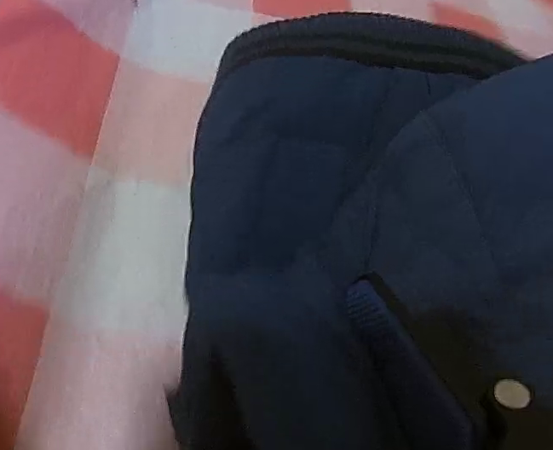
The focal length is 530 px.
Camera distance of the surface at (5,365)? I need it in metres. 0.125 metres
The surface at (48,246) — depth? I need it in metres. 0.148 metres
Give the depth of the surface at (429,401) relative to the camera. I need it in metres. 0.087 metres
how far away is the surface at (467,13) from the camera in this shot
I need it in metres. 0.299 metres
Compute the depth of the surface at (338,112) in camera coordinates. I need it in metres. 0.154 metres
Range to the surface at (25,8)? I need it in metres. 0.168 metres
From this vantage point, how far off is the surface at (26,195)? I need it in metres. 0.148 metres
